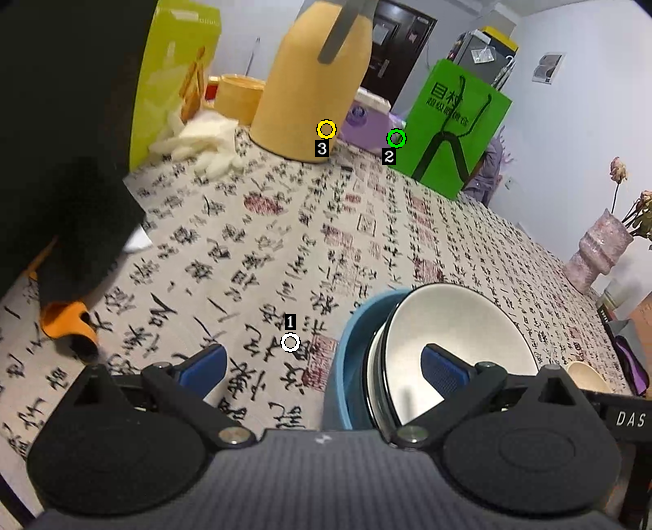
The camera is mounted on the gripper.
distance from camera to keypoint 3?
439 millimetres
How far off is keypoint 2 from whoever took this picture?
615 millimetres
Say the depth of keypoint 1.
218 millimetres
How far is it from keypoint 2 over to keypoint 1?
556 millimetres
